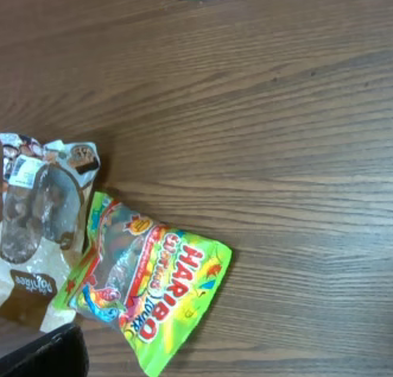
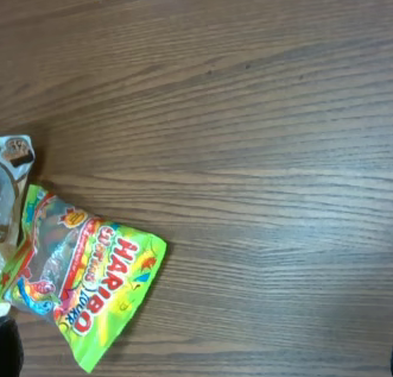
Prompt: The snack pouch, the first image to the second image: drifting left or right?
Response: left

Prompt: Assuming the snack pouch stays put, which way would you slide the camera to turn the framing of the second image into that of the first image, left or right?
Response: left

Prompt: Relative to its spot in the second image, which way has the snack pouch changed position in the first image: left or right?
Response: right

